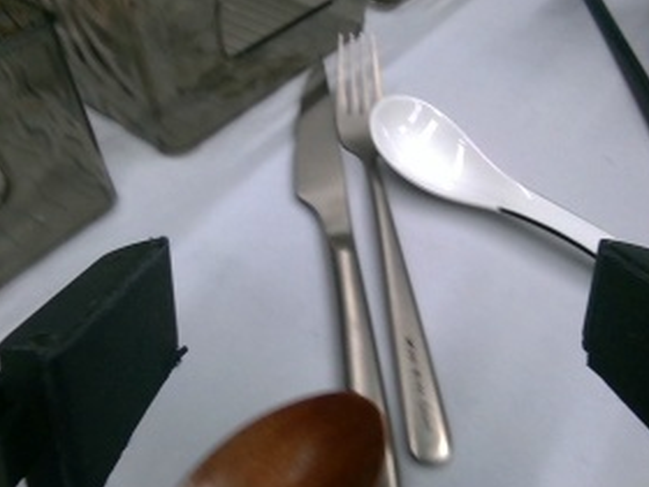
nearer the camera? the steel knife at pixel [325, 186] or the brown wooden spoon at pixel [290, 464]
the brown wooden spoon

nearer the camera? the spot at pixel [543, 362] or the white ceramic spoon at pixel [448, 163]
the spot at pixel [543, 362]

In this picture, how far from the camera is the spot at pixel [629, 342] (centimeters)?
8.3 cm

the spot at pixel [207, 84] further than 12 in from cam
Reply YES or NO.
NO

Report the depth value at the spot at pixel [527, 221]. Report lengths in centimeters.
19.1 cm

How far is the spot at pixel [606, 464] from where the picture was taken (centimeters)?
14.6 cm

